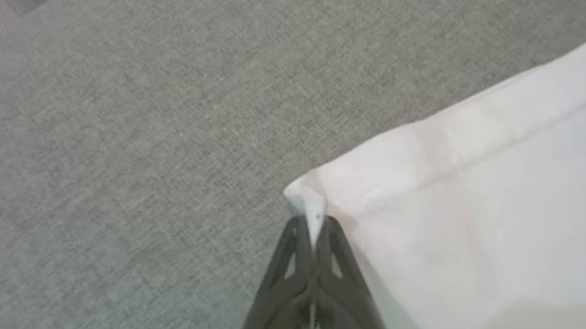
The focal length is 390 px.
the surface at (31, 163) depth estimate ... 11.5 cm
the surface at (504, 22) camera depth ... 12.5 cm
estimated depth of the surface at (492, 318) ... 10.4 cm
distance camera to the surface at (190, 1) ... 13.4 cm
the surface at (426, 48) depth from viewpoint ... 12.2 cm
